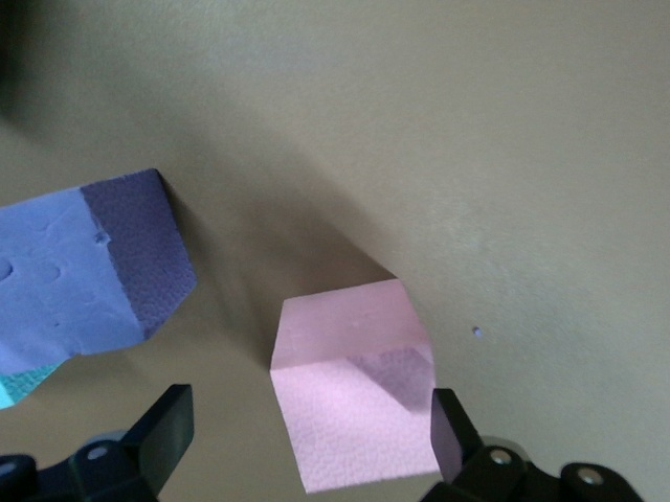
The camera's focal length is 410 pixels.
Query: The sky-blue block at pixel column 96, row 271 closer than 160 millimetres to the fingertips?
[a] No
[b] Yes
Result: [b] Yes
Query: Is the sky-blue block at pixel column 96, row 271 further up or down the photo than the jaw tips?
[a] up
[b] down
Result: [a] up
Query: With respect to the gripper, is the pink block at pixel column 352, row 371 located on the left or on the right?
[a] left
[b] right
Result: [b] right
